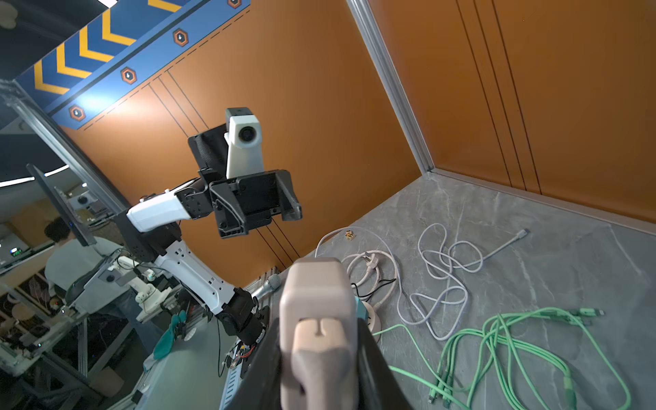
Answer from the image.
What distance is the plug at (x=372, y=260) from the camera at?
23.5 inches
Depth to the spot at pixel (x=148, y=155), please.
30.7 inches
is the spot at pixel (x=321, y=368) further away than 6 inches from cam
Nope
